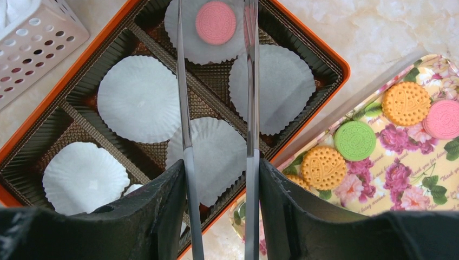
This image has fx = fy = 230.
Moving the floral tray seen at <417, 162> which way, left or right, would make it less off-centre in the picture?
left
Poking the floral tray seen at <417, 162> so it moves away from the image's vertical centre line: left or right side?
left
Tearing strips off a print of this image starting at its bottom, which of the cookies or the pink cookie is torn away first?
the cookies
Project the centers of the pink cookie and the cookies onto the image's horizontal axis. Which end of the resulting interval, left or right, comes from the cookies?
right
Ranking the objects by how close they appear to the image's bottom edge, closest first, does the cookies rank above the pink cookie?
yes
To line the cookies up vertically with the pink cookie in the picture, must the cookies slide to the right?
no
